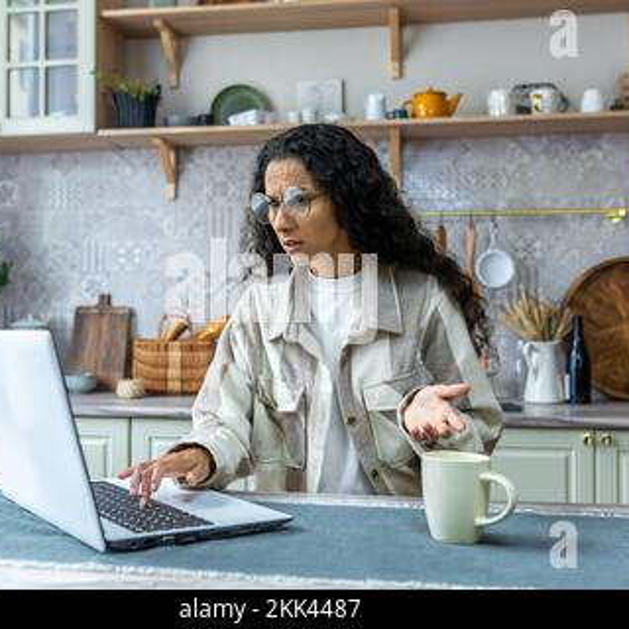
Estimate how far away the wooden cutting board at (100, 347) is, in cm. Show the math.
Edges: (106, 293), (106, 389)
Real span ≈ 33.4 cm
Span in pixels = 389 - 293 = 96 px
Focal length ≈ 870 px
Depth = focal length × real span / span in pixels = 870 × 33.4 / 96 = 302.7 cm
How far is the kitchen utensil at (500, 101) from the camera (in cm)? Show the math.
Edges: (500, 88), (500, 117)
Real span ≈ 8.9 cm
Span in pixels = 117 - 88 = 29 px
Depth = focal length × real span / span in pixels = 870 × 8.9 / 29 = 267.0 cm
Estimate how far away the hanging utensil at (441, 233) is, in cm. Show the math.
Edges: (442, 218), (444, 251)
Real span ≈ 10.6 cm
Span in pixels = √((444 - 442)² + (251 - 218)²) = 33 px
Depth = focal length × real span / span in pixels = 870 × 10.6 / 33 = 279.5 cm
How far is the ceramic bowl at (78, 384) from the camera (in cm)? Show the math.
Edges: (66, 384), (97, 381)
Real span ≈ 10.3 cm
Span in pixels = √((97 - 66)² + (384 - 381)²) = 31 px
Depth = focal length × real span / span in pixels = 870 × 10.3 / 31 = 289.1 cm
